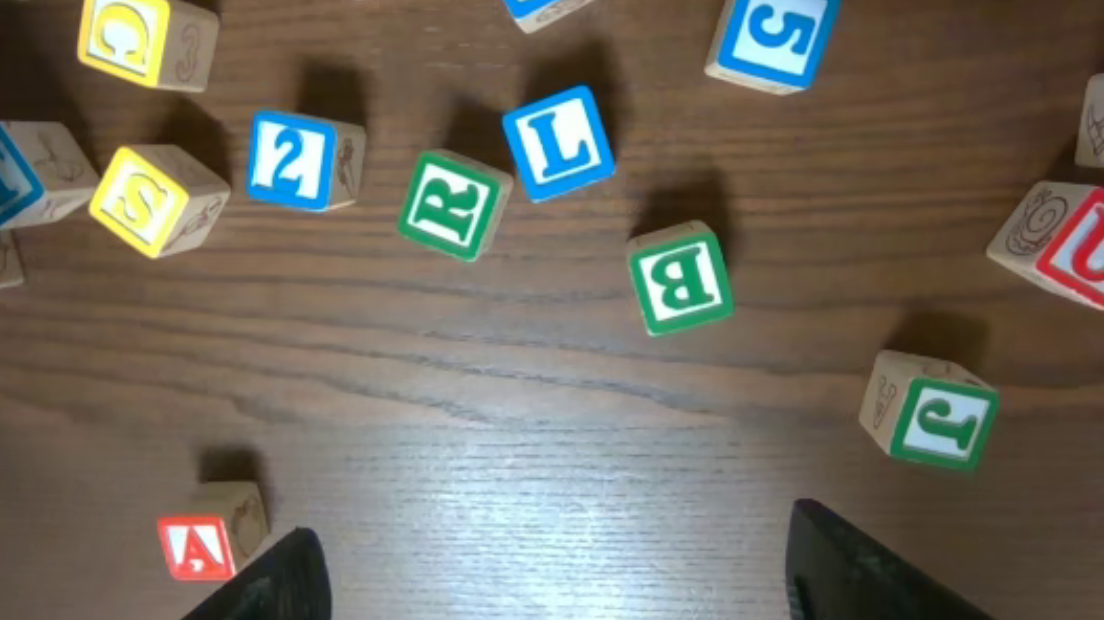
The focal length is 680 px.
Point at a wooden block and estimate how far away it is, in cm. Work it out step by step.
Location: (162, 197)
Edge pixels: (130, 242), (188, 155)
Size in pixels = sqrt((188 - 130)**2 + (242 - 155)**2) = 105 px
Real size ~ 3.9 cm
Depth = focal length * real size / size in pixels = 680 * 3.9 / 105 = 25.3 cm
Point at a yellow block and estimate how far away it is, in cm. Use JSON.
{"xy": [126, 11], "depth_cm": 22.4}
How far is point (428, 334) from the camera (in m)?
0.275
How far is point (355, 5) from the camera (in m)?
0.245
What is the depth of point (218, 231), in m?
0.273
